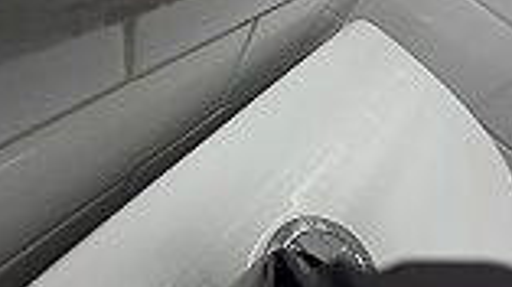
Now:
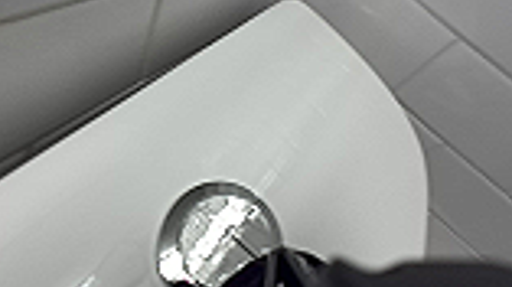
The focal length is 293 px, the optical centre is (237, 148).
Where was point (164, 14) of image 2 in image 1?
[249, 50]
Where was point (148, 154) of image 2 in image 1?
[240, 187]
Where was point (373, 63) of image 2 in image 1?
[446, 82]
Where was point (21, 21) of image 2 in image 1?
[149, 73]
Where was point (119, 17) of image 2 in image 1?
[216, 59]
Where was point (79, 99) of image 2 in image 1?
[172, 132]
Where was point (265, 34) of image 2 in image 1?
[337, 60]
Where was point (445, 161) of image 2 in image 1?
out of view
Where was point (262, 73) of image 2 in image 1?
[338, 100]
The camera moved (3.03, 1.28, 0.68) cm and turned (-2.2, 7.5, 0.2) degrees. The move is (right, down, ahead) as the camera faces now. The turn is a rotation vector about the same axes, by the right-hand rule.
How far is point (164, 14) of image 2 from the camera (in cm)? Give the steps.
Same point in image 1: (249, 50)
Lens distortion: small
Without the rotation = (249, 50) rotated by (2.2, -7.5, -0.2) degrees = (210, 37)
Disparity in x = 210 - 164 = 46 px
Pixels from centre = 210 - 237 = -27 px
Depth = (focal length * move right - pixels from centre * move ahead) / disparity = (293 * 3.03 - (-27) * 0.68) / 46 = (887.79 - (-18.36)) / 46 = 906.15 / 46 = 19.7 cm
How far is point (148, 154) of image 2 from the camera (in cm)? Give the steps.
Same point in image 1: (240, 187)
Lens distortion: small
Without the rotation = (240, 187) rotated by (2.2, -7.5, -0.2) degrees = (202, 176)
Disparity in x = 202 - 148 = 54 px
Pixels from centre = 202 - 237 = -35 px
Depth = (focal length * move right - pixels from centre * move ahead) / disparity = (293 * 3.03 - (-35) * 0.68) / 54 = (887.79 - (-23.8)) / 54 = 911.59 / 54 = 16.9 cm
